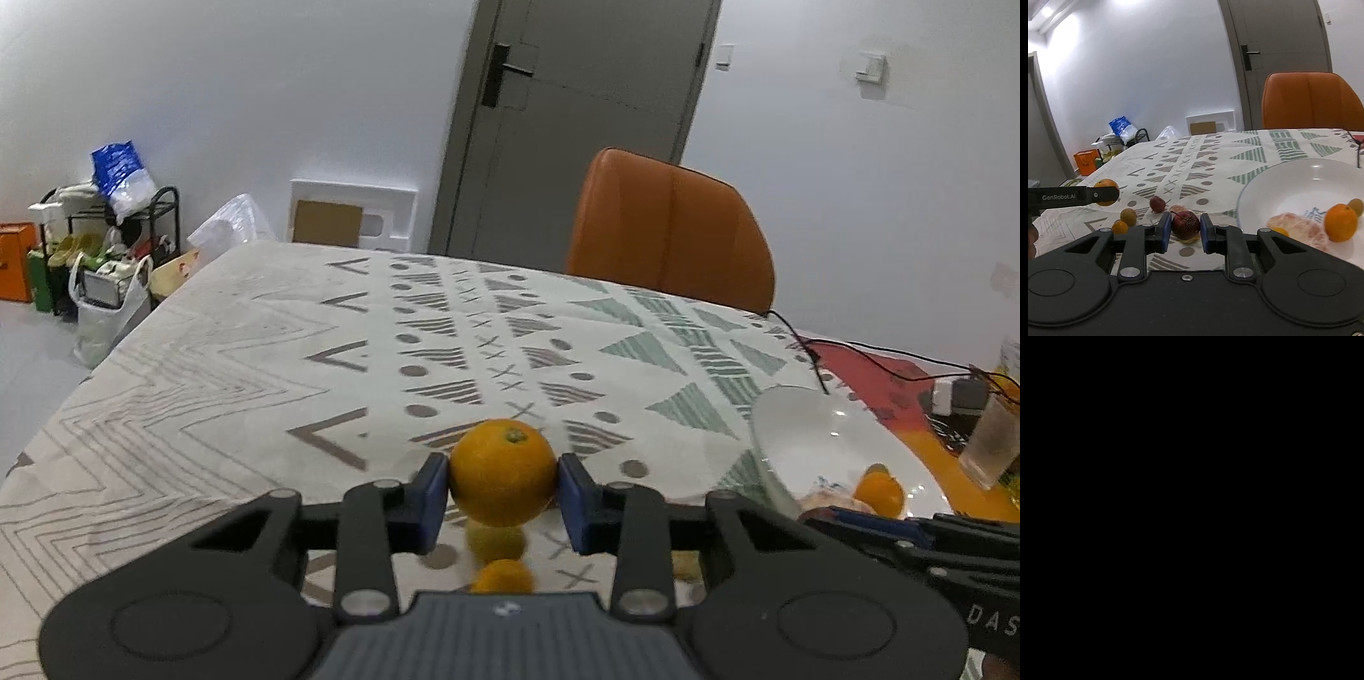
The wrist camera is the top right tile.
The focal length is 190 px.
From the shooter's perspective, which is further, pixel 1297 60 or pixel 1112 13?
pixel 1112 13

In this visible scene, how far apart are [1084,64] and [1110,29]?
20.93 inches

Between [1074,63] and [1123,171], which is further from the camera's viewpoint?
[1074,63]

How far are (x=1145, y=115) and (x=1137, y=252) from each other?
1974 mm

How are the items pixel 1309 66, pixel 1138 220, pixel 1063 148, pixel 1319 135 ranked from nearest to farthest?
pixel 1138 220
pixel 1319 135
pixel 1309 66
pixel 1063 148

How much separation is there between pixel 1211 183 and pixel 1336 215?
20.4cm

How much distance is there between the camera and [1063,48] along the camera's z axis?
1.66 metres

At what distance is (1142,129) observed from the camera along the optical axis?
1.89 meters

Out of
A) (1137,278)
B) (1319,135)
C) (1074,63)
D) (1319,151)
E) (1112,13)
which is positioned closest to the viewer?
(1137,278)

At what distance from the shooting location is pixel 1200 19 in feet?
4.26

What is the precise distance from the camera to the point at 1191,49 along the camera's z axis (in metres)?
1.46

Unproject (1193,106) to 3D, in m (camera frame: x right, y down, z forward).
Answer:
(-0.020, -0.565, 1.725)

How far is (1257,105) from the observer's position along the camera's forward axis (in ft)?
5.10

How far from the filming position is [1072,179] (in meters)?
2.40

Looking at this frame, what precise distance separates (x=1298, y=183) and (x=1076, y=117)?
2.63m

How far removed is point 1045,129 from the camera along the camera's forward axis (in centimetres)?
202.1

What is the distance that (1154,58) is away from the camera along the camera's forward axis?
1.57 meters

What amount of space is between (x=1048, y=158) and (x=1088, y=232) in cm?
261.9

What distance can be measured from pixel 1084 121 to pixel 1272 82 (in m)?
2.27

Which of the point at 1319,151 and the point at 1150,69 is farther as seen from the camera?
the point at 1150,69

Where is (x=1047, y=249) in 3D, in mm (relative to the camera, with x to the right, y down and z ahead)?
(-243, 134, 226)

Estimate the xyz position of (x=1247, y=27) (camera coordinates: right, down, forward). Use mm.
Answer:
(440, -1155, 1245)

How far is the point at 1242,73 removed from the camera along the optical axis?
4.804 ft
